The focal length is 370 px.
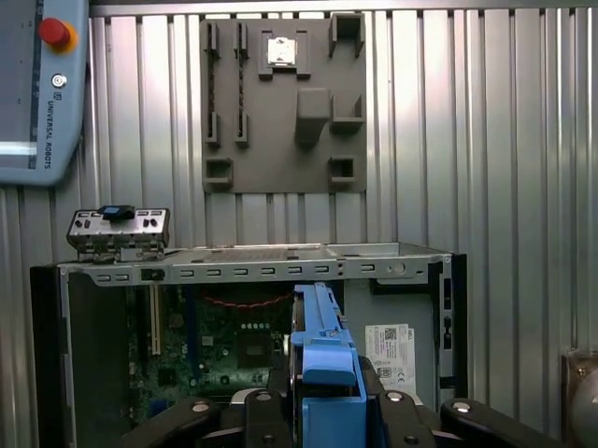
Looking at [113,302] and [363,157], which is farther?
[363,157]

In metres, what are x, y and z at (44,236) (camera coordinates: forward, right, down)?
(0.470, -0.328, 0.010)

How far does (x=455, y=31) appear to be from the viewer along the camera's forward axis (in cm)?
47.3

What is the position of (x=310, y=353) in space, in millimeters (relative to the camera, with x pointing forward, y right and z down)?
(123, 4, 41)

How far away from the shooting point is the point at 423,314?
320 millimetres

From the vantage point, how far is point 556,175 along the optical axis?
48.1 cm

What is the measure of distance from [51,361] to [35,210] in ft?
0.826

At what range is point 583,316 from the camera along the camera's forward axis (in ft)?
1.596

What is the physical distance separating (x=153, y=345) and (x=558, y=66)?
0.626 meters

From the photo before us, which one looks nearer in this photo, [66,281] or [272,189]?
[66,281]

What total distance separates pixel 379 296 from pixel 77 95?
1.352ft

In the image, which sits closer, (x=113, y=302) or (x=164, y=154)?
(x=113, y=302)

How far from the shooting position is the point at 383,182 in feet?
1.564

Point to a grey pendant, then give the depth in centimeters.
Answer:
(37,102), 43.3 centimeters

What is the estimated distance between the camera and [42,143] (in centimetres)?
43.1

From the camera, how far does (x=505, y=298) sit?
0.484 m

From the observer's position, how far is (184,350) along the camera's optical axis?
0.459 metres

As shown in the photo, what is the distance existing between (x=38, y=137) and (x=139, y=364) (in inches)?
11.77
